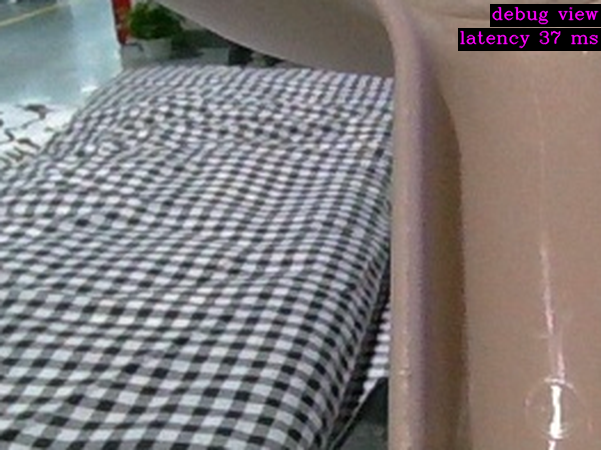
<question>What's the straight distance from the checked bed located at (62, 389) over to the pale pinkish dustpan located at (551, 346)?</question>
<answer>579 mm</answer>
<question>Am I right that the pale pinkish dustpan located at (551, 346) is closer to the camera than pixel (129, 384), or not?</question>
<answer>yes</answer>
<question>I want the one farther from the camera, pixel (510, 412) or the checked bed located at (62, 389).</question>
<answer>the checked bed located at (62, 389)</answer>
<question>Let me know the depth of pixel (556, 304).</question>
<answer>90 mm</answer>
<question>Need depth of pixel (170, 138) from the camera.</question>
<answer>1157 mm</answer>
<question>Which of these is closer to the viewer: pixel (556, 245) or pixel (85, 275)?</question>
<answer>pixel (556, 245)</answer>
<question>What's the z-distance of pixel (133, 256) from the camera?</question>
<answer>836 mm</answer>
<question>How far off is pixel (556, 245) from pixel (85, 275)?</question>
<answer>744 mm</answer>
